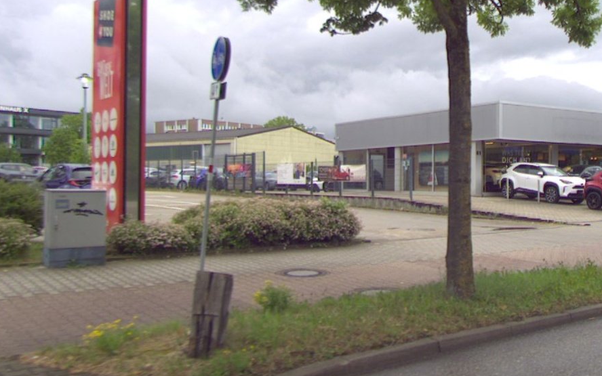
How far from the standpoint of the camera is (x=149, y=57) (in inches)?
461

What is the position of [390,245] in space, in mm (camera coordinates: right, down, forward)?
(1770, 1092, 13109)

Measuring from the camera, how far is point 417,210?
24.2m

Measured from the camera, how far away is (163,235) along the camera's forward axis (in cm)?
1149

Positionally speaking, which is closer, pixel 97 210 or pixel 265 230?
pixel 97 210

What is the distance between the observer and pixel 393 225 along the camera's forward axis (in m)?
17.9

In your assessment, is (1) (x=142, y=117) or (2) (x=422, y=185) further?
(2) (x=422, y=185)

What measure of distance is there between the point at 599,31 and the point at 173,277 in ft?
23.0

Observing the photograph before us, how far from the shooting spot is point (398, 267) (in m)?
10.4

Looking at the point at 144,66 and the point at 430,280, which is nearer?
the point at 430,280

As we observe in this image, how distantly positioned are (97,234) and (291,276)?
3.17 meters

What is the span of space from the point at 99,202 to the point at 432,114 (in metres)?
21.8

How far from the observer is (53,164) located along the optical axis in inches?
838

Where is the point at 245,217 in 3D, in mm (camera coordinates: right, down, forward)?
(-957, 515, 12389)

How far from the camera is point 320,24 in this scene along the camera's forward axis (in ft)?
28.4

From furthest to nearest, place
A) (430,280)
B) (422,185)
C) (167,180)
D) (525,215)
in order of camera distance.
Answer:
1. (167,180)
2. (422,185)
3. (525,215)
4. (430,280)

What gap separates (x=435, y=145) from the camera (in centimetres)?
3248

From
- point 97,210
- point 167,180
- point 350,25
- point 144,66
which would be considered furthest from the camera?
point 167,180

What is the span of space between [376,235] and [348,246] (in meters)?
2.35

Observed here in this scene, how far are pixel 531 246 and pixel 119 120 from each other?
8.11m

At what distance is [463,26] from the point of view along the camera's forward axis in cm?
700

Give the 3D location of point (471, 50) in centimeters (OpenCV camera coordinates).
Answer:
(187, -145, 716)

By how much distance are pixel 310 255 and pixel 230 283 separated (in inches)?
110
